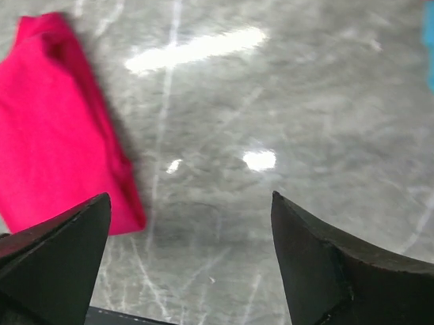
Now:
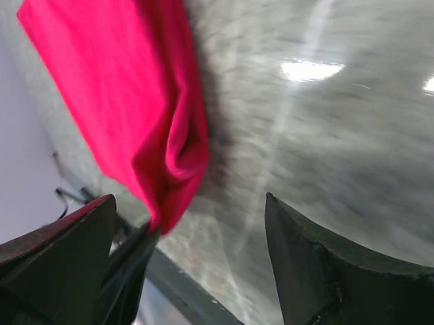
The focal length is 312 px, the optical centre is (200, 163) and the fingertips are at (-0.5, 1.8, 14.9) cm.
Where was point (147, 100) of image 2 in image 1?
[81, 147]
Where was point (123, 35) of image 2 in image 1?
[59, 104]
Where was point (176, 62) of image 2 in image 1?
[102, 119]
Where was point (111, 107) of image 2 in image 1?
[42, 162]
